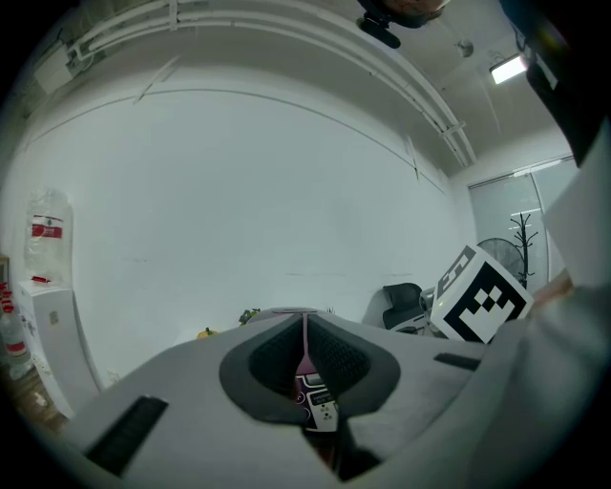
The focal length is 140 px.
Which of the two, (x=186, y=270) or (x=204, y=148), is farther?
(x=204, y=148)

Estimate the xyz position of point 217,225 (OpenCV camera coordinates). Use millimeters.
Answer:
(-380, -77, 568)

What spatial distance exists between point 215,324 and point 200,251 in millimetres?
319

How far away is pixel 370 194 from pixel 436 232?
111.0 centimetres

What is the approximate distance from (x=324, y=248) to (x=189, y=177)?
753 millimetres

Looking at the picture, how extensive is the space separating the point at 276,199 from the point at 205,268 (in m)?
0.451

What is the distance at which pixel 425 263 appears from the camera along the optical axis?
111.6 cm

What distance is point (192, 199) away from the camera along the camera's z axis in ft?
1.756

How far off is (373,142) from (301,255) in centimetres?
116.2

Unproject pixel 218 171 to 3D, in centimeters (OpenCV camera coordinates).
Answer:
(-41.3, -34.5, 58.6)

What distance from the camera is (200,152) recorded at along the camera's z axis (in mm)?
555

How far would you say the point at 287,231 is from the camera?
0.682m

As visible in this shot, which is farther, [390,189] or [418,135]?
[418,135]

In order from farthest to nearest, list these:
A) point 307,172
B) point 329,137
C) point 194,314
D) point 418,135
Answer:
point 418,135, point 329,137, point 307,172, point 194,314

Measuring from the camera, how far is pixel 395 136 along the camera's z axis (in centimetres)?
124.8

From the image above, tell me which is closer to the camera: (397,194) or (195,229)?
(195,229)

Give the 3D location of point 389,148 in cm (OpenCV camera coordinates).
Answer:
(81.1, -90.6, 110.9)

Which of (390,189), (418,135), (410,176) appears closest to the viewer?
(390,189)

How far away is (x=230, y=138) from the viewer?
615 millimetres

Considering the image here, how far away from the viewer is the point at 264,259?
0.630 metres

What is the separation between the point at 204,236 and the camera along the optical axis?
21.46 inches

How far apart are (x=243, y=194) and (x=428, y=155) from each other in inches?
100.55

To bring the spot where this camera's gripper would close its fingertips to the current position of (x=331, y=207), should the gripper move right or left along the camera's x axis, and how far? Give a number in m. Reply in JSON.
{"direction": "right", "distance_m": 0.143}

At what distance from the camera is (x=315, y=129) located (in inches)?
32.10

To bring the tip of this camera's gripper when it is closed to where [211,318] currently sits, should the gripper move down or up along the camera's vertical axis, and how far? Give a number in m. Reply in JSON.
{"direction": "down", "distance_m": 0.268}

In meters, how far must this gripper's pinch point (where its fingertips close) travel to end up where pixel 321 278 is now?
0.624

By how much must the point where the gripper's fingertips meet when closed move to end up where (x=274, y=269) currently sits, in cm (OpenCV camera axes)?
(-14.5, 6.6, 53.0)
